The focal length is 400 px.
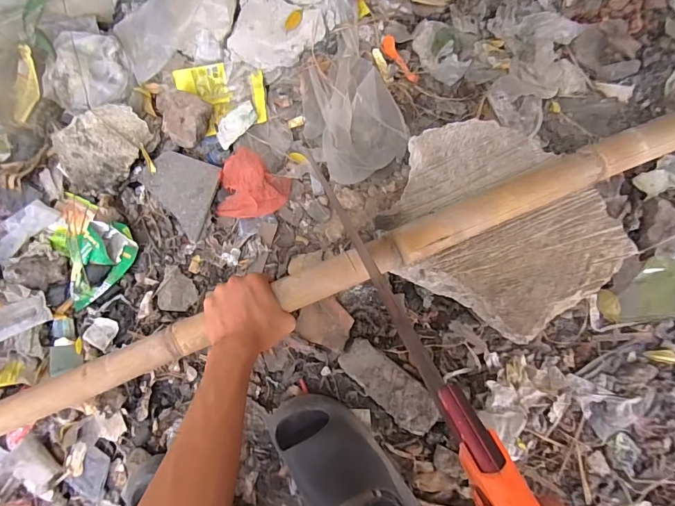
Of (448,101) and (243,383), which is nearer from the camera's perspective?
(243,383)

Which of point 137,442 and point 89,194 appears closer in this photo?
point 137,442

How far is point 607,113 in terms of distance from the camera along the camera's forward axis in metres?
0.654

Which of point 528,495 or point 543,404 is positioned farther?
point 543,404

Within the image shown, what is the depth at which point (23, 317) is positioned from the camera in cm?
58.9

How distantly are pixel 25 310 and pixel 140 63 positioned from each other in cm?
45.8

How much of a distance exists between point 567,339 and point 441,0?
0.560 meters

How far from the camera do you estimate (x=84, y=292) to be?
63.1cm

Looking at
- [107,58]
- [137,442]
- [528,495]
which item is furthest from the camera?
[107,58]

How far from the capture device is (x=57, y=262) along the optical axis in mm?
640

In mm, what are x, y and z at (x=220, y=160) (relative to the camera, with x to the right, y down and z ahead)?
(-199, -155, 654)

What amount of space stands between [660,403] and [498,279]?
310 mm

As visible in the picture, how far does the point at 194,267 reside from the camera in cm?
64.2

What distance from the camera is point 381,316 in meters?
0.603

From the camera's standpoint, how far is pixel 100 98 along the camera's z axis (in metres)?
0.644

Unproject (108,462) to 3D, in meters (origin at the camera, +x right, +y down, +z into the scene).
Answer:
(-0.354, 0.322, 0.578)

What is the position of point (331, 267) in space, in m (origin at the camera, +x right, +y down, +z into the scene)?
(-0.010, 0.019, 0.519)

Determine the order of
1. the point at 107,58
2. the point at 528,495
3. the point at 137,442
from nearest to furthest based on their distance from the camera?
the point at 528,495 < the point at 137,442 < the point at 107,58

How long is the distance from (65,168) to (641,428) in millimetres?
949

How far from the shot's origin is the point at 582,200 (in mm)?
577

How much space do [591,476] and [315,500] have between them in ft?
1.284

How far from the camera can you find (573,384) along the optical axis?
0.602 metres

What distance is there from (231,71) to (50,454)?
0.685 m
